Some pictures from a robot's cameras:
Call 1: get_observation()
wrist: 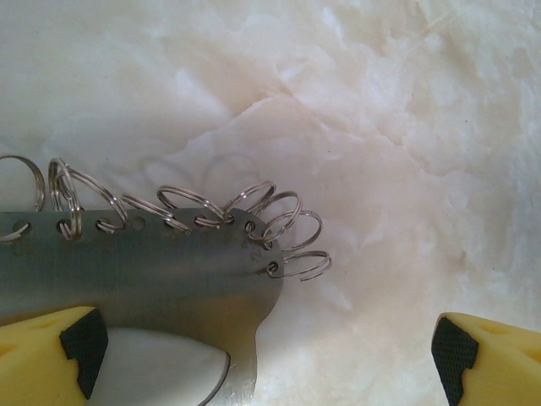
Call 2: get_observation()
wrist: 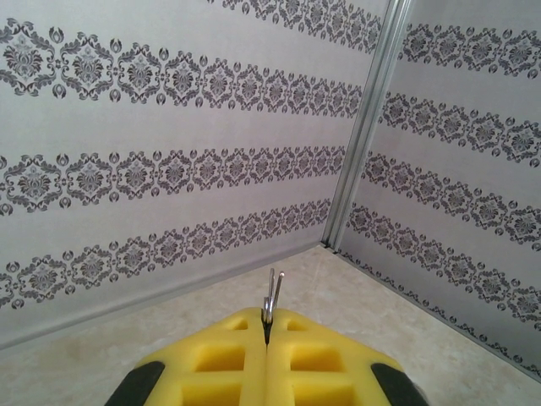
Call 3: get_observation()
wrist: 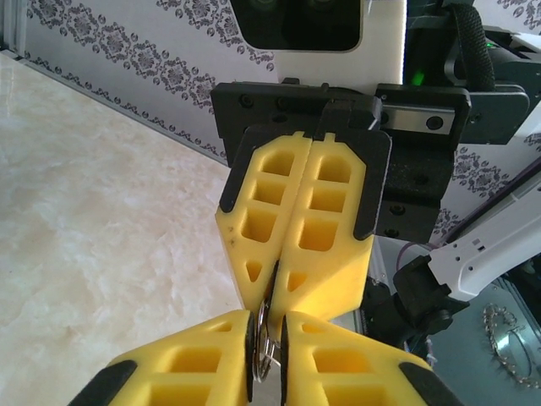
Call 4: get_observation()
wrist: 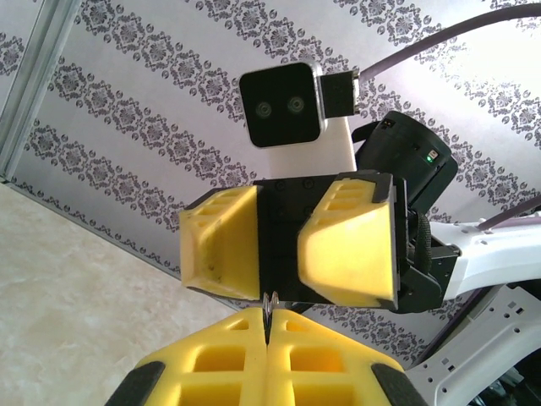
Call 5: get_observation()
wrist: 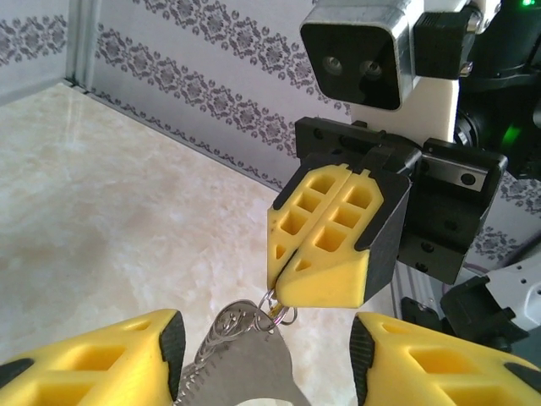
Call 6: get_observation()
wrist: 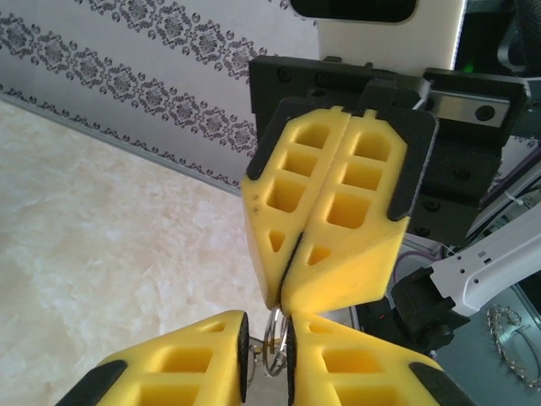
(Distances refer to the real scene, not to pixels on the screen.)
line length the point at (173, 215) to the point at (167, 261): 3.6 in
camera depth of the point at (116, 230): 17.8 in
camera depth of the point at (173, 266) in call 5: 16.9 in
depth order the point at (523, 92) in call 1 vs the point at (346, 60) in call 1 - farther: the point at (523, 92) in call 1
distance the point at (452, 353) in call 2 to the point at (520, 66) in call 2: 19.5 in
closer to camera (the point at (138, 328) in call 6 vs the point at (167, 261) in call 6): the point at (138, 328) in call 6
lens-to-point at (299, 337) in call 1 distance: 4.9 in
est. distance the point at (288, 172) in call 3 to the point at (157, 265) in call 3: 13.5 in
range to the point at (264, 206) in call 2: 26.6 in
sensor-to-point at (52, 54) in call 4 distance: 23.8 in
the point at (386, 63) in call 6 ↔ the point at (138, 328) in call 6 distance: 14.3 in
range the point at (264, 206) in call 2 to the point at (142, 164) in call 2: 10.9 in
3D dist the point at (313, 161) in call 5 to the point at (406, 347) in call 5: 4.2 in
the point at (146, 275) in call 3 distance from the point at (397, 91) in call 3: 14.0 in
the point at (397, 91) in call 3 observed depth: 5.1 in
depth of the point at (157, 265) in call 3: 16.4 in
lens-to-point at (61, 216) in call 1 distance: 3.8 in
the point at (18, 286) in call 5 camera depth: 13.1 in
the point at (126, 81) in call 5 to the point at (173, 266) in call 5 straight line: 18.1 in
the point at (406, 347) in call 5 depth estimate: 2.8 in
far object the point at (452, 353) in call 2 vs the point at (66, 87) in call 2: the point at (452, 353) in call 2
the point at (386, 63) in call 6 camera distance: 4.9 in
